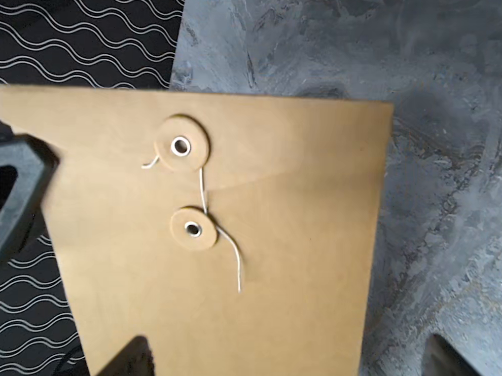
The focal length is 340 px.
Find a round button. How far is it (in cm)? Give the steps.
Pixel: (193, 227)
Edge pixels: (175, 211), (210, 247)
Apparent size = √((210 − 175)² + (247 − 211)²) = 50 px
Actual size ≈ 2.3 cm
Distance = focal length × actual size ÷ apparent size = 340 × 2.3 ÷ 50 = 15.6 cm
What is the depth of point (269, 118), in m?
0.138
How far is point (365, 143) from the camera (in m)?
0.136
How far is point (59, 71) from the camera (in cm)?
61.6
